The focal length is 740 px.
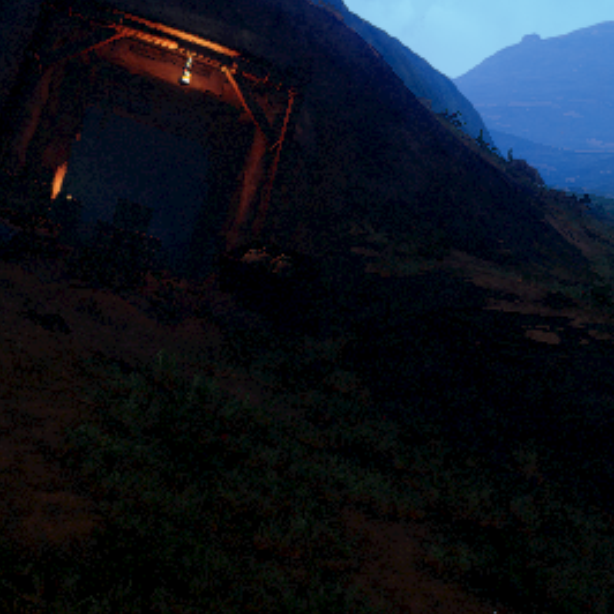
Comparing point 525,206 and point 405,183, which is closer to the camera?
point 405,183

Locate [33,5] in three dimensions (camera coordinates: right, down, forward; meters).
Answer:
(-5.86, -6.39, 15.48)

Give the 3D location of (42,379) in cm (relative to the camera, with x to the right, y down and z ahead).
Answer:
(-242, 66, 640)

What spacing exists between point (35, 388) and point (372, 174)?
41.1 ft

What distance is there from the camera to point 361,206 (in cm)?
1683

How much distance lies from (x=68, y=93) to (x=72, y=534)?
14843 mm

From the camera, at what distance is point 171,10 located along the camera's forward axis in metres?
17.3

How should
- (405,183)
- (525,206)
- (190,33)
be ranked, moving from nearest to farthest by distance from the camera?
(190,33) < (405,183) < (525,206)

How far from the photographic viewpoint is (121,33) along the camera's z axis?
13585mm

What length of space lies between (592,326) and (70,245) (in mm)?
10927

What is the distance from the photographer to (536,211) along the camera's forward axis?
63.4 ft

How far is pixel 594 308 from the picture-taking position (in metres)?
12.2

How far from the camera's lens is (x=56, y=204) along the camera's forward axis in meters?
19.3

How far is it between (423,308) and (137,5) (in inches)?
367

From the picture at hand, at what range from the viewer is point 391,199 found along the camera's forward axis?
1722 cm

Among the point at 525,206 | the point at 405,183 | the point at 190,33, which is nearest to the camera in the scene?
the point at 190,33

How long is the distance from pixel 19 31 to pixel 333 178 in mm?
7356

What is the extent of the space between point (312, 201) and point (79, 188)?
1541cm

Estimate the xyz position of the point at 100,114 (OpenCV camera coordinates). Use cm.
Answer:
(-767, -705, 2684)

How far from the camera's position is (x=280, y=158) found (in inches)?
564

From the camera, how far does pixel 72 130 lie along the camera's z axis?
57.7 feet

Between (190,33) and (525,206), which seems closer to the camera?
(190,33)
